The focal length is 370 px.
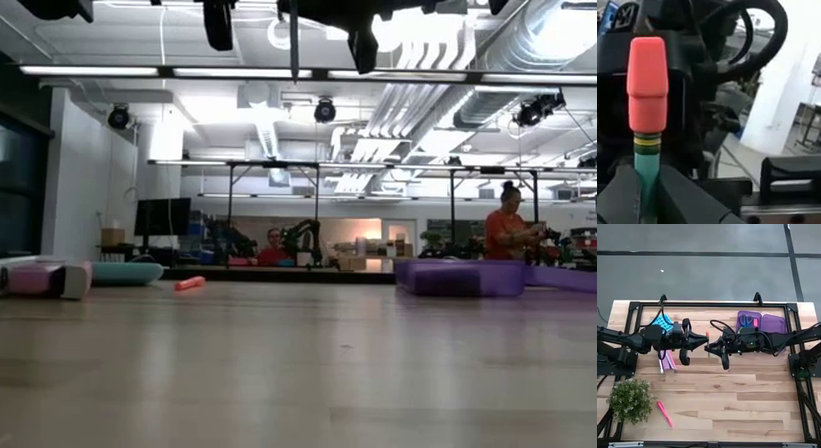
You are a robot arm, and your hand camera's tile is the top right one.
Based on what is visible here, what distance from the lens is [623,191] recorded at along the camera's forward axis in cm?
8.1

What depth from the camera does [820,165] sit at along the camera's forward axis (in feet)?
0.66

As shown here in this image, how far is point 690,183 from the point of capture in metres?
0.09

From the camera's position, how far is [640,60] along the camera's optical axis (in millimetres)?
92

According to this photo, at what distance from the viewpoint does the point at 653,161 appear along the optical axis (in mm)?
96

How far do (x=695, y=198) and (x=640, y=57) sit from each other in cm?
3.8

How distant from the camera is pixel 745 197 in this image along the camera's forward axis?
19.8 cm

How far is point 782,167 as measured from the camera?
0.20 m

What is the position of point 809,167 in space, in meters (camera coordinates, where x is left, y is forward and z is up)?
(-0.048, 0.198, -0.028)

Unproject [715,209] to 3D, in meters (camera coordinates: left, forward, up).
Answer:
(-0.001, 0.077, -0.020)

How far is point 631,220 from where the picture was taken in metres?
0.07

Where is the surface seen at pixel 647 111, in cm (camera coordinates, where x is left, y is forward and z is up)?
(1.6, 9.3, 0.0)

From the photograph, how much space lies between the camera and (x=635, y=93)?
92mm
